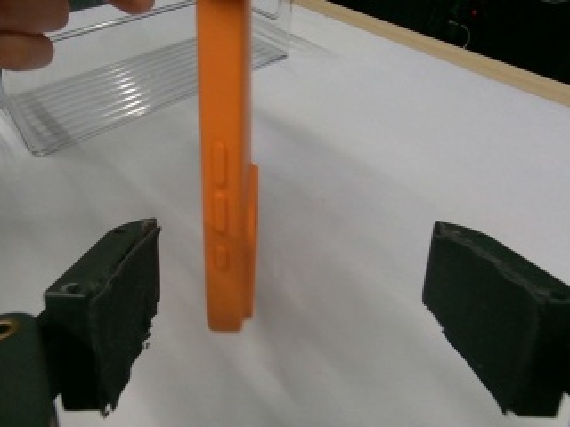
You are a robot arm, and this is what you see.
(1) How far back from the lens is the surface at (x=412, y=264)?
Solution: 216 mm
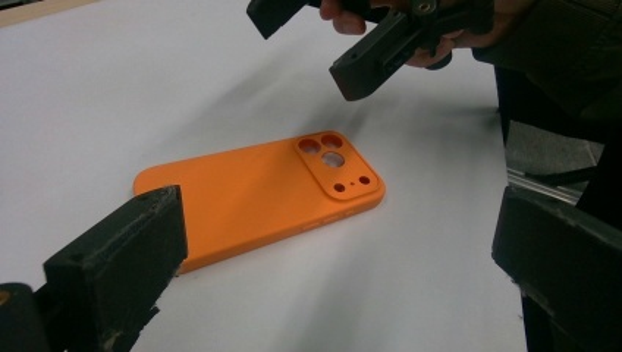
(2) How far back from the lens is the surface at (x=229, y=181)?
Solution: 202 mm
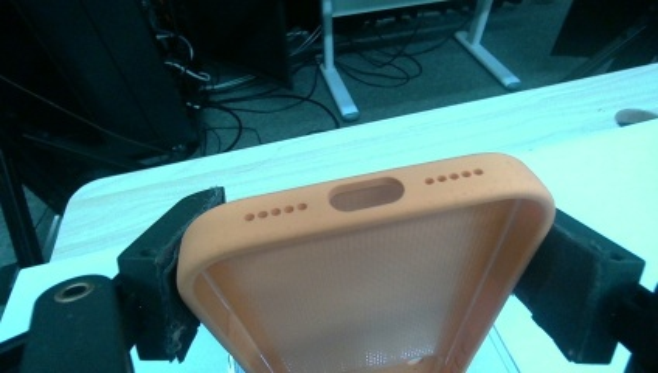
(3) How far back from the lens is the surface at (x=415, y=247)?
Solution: 76 mm
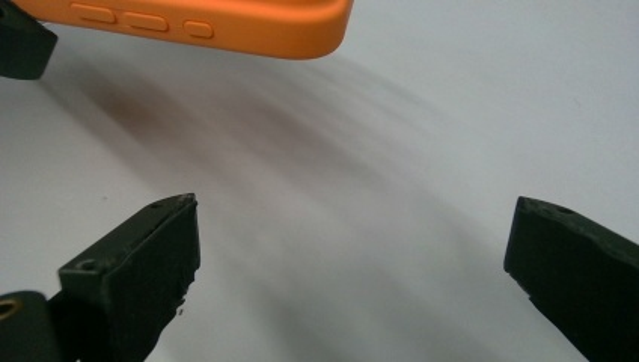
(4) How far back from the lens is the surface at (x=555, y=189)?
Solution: 153 mm
